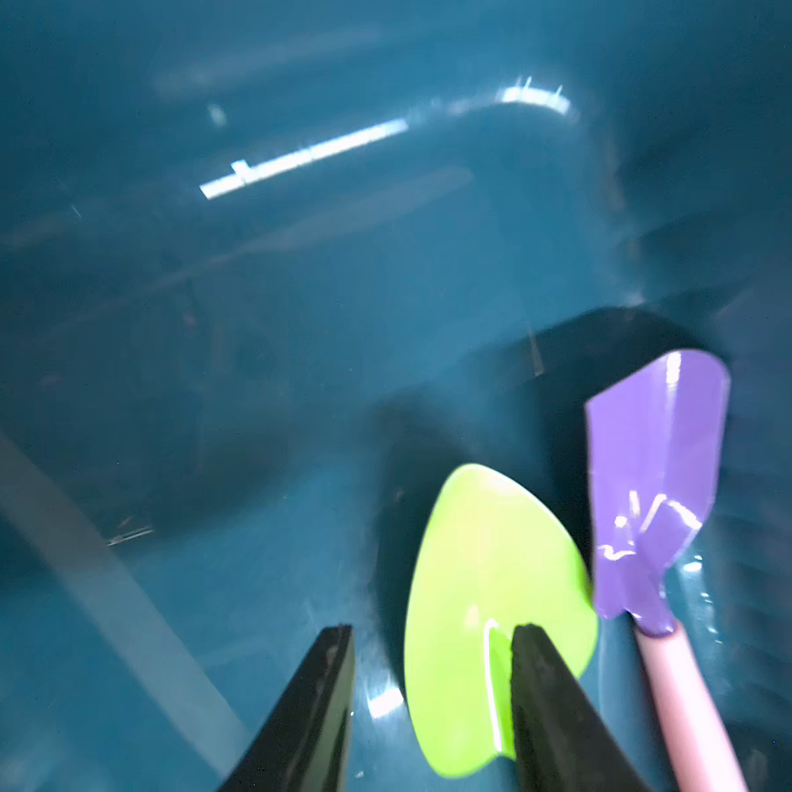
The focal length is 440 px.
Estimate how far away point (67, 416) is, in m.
0.100
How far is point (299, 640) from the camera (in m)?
0.127
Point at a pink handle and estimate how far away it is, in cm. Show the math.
Location: (702, 757)
Endpoints: (659, 721), (712, 703)
Size in pixels = √((712 - 659)² + (721 - 703)²) = 56 px
Real size ≈ 2.1 cm
Distance from the camera = focal length × real size / size in pixels = 440 × 2.1 / 56 = 16.5 cm
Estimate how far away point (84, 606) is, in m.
0.105
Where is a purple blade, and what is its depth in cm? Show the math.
Location: (654, 422)
Endpoints: (628, 610), (663, 355)
Size in pixels = √((663 - 628)² + (610 - 355)²) = 257 px
Real size ≈ 9.3 cm
Distance from the camera = focal length × real size / size in pixels = 440 × 9.3 / 257 = 15.9 cm
